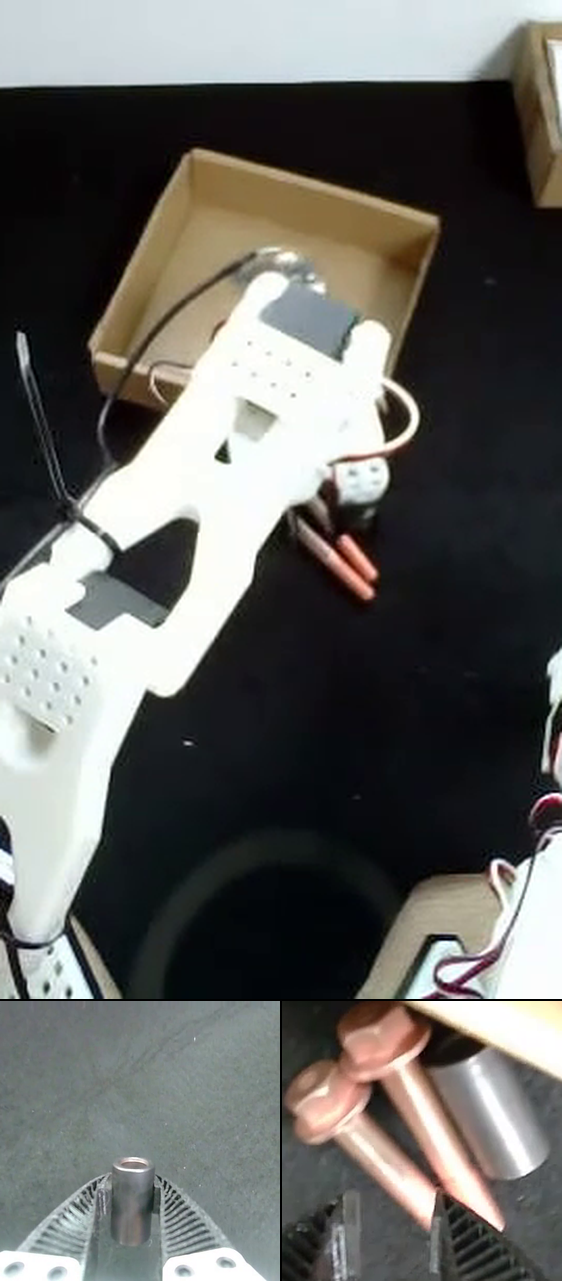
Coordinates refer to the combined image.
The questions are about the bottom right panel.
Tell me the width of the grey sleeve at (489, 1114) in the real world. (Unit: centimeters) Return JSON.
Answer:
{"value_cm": 1.6}
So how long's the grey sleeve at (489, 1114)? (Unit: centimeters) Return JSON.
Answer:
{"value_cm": 3.6}
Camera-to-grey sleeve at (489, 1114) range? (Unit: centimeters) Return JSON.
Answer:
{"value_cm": 11.3}
